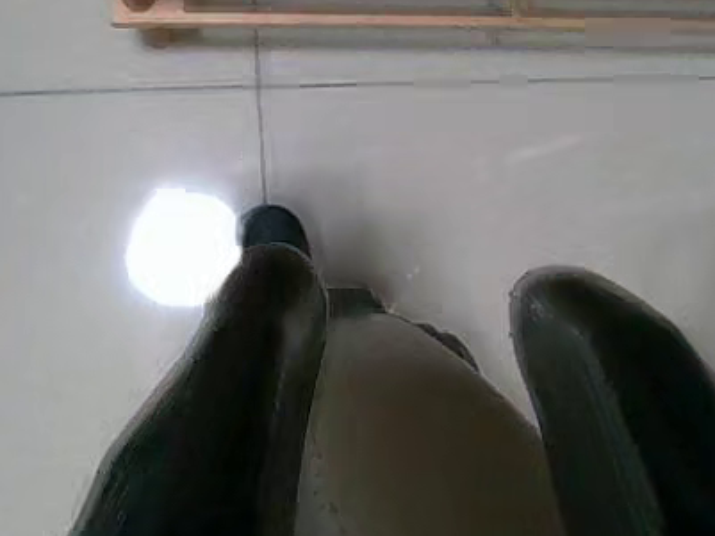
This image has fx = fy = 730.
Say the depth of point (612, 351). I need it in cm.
7.4cm
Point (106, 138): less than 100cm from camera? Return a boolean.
True
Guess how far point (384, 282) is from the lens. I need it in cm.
64.1cm
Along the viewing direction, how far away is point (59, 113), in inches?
23.7in
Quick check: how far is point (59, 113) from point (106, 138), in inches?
1.7in
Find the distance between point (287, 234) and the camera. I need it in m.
0.565m
